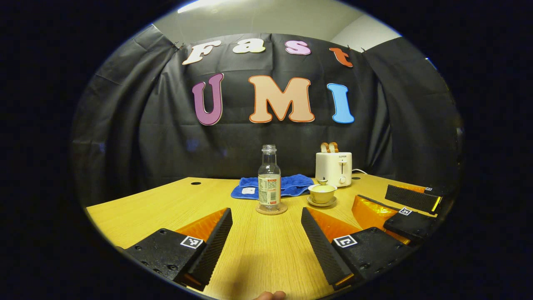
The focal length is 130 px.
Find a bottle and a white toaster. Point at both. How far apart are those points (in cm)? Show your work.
Bottle: at (269, 173), depth ≈ 32.3 cm
White toaster: at (334, 163), depth ≈ 47.0 cm
Gap in the image plane ≈ 25.8 cm
Depth gap = 47.0 − 32.3 = 14.7 cm
Total distance = √(gap in the image plane² + depth gap²) = √(25.8² + 14.7²) = 29.7 cm
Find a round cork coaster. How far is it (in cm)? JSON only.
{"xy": [282, 206], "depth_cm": 35.3}
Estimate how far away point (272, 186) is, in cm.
32.1
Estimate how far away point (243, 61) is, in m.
0.626
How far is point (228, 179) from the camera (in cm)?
70.2
